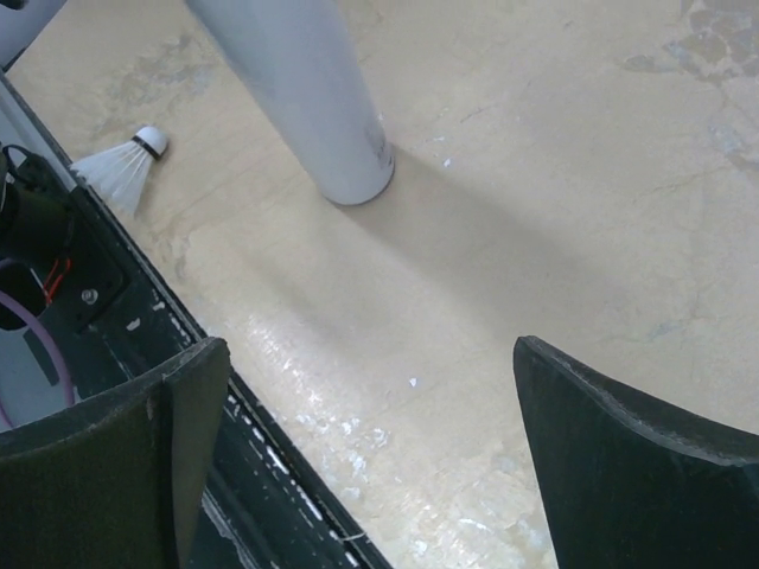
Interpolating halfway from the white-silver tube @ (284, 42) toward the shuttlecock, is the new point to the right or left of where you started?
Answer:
Left
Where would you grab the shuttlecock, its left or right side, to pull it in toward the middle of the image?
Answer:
Right
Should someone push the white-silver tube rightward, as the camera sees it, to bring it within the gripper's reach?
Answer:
Yes
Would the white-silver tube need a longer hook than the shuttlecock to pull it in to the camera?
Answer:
No
